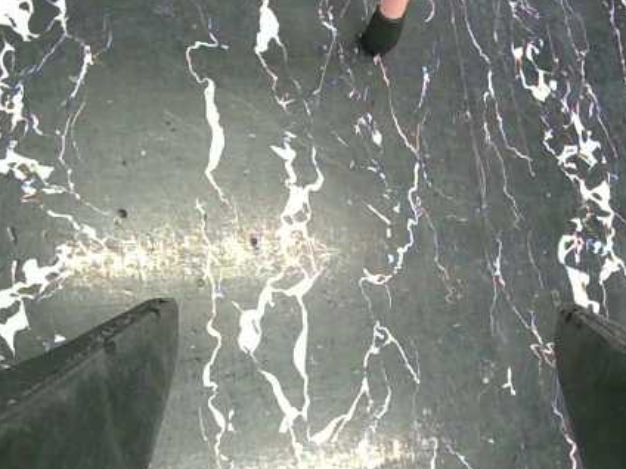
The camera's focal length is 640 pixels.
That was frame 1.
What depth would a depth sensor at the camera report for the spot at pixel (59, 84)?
Roughly 307 millimeters.

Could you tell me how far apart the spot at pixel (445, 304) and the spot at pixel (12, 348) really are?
Roughly 218 millimeters.

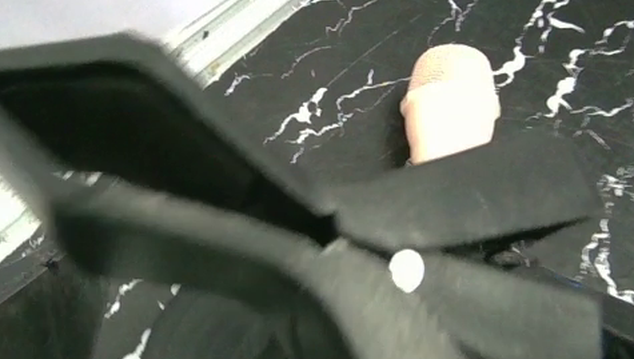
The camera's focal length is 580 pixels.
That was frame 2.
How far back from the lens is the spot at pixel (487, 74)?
Roughly 304 millimeters.

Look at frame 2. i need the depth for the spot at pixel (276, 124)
Roughly 318 millimeters.

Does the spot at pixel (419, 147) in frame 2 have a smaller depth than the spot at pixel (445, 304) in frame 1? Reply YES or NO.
YES.

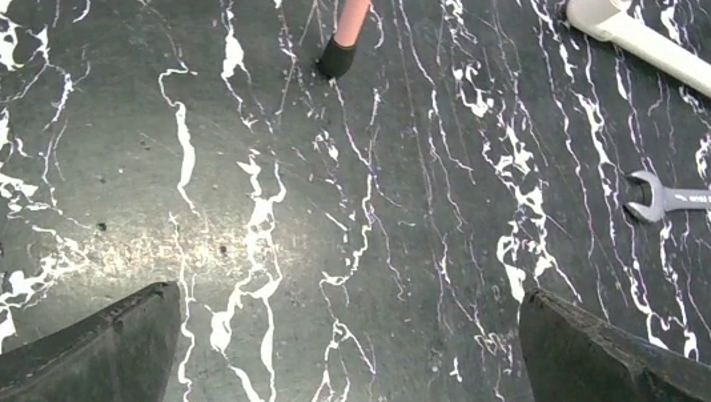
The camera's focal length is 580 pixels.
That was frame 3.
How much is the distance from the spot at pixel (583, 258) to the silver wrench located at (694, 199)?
Roughly 170 millimeters.

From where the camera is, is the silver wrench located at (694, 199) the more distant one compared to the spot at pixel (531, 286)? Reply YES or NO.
YES.

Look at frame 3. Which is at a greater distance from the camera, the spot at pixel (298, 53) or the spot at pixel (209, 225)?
The spot at pixel (298, 53).

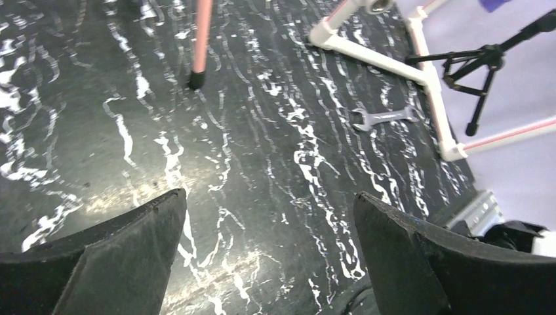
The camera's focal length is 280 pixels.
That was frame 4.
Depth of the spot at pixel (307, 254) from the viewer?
Roughly 393 millimeters.

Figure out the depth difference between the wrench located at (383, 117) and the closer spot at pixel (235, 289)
Roughly 247 millimeters.

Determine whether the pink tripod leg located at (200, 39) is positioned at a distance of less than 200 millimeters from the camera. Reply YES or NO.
NO.

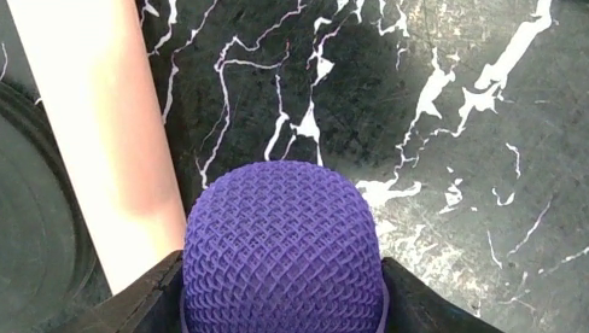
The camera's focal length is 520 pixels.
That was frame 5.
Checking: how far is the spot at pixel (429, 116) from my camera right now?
Roughly 176 millimeters.

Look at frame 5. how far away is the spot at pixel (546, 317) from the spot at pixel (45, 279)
Roughly 193 millimeters.

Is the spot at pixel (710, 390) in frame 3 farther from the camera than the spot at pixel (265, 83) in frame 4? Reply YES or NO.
NO.

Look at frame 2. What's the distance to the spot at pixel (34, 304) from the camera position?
Roughly 102 millimeters.

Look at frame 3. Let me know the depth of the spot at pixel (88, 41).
Roughly 311 millimeters.

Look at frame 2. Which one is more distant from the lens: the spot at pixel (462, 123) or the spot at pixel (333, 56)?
The spot at pixel (333, 56).

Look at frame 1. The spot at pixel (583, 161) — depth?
Roughly 423 millimeters.

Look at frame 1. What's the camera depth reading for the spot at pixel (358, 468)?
Roughly 327 millimeters.

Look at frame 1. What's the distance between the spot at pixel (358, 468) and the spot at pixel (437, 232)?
Roughly 138 millimeters.

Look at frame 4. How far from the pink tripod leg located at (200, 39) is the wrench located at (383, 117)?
Roughly 406 millimeters.

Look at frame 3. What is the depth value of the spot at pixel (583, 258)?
Roughly 460 millimeters.

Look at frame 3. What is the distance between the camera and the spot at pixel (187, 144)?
Roughly 325 millimeters.

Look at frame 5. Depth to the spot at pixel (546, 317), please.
Roughly 197 millimeters.

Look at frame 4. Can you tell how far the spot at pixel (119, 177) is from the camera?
Roughly 295 millimeters.

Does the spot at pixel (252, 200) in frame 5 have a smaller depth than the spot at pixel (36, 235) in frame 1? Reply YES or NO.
YES.

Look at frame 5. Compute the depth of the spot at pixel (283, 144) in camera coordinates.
Roughly 184 millimeters.

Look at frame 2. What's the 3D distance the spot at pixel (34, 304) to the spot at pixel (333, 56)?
Roughly 264 millimeters.

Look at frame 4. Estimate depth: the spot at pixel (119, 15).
Roughly 343 millimeters.

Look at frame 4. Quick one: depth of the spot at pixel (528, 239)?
Roughly 446 millimeters.

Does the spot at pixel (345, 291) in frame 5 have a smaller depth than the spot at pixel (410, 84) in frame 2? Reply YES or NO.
YES.

